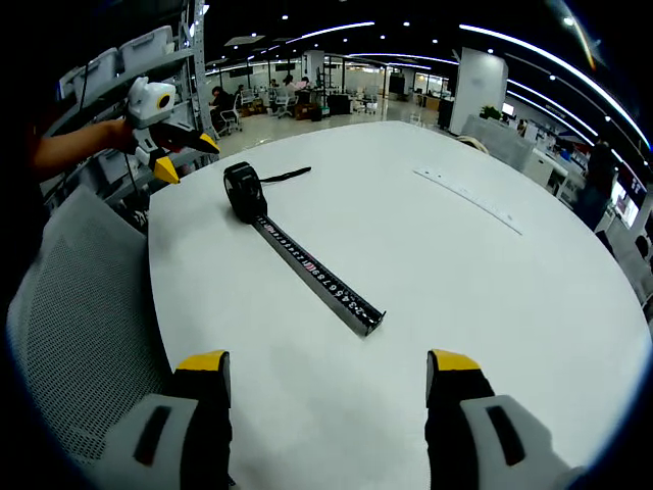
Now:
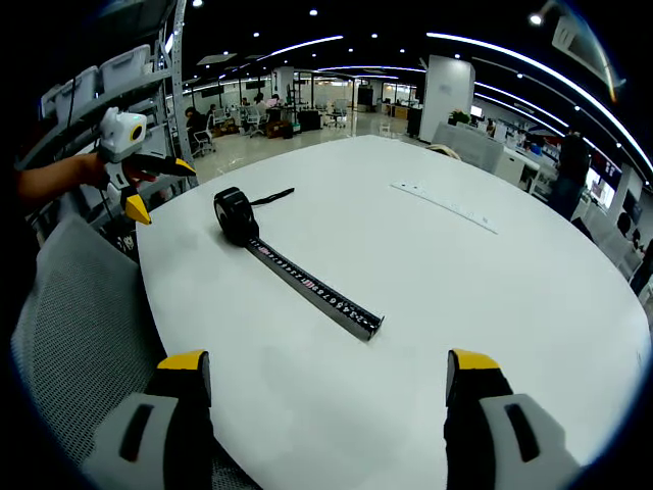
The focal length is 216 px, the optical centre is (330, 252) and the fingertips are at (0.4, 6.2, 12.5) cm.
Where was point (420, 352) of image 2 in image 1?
[416, 352]
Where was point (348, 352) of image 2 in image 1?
[346, 348]
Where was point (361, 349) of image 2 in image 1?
[360, 345]
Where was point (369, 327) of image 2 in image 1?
[368, 321]
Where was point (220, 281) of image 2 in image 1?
[222, 257]
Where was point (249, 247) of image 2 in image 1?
[256, 224]
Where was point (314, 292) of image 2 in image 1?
[315, 277]
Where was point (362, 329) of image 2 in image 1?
[360, 323]
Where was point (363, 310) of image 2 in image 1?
[364, 302]
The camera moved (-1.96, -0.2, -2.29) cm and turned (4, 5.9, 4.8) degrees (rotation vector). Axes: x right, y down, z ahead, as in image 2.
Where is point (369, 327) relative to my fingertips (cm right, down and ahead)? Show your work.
Match in image 1: (368, 321)
Lens distortion: small
Corrected for the turn = (368, 321) rotated by (-4, -5.9, -4.8) degrees = (352, 334)
Disparity in x = 352 − 369 = -17 px
Pixels from centre = 352 − 330 = 22 px
Depth = (focal length × move right − pixels from centre × move ahead) / disparity = (216 × (-1.96) − 22 × (-2.29)) / (-17) = (-423.36 − (-50.38)) / (-17) = -372.98 / (-17) = 21.9 cm
Right of the camera ≈ 4.2 cm
Down from the camera ≈ 8.0 cm
Offset = (right, down, depth) − fingertips = (4.2, 8.0, 21.9) − (0.4, 6.2, 12.5) = (3.8, 1.8, 9.4) cm
Between the fingers? no
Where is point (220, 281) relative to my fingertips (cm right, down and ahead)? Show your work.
Match in image 1: (222, 257)
Lens distortion: small
Corrected for the turn = (222, 257) rotated by (-4, -5.9, -4.8) degrees = (193, 284)
Disparity in x = 193 − 220 = -27 px
Pixels from centre = 193 − 330 = -137 px
Depth = (focal length × move right − pixels from centre × move ahead) / disparity = (216 × (-1.96) − (-137) × (-2.29)) / (-27) = (-423.36 − 313.73) / (-27) = -737.09 / (-27) = 27.3 cm
Right of the camera ≈ -15.3 cm
Down from the camera ≈ 4.1 cm
Offset = (right, down, depth) − fingertips = (-15.3, 4.1, 27.3) − (0.4, 6.2, 12.5) = (-15.7, -2.1, 14.8) cm
Between the fingers? no
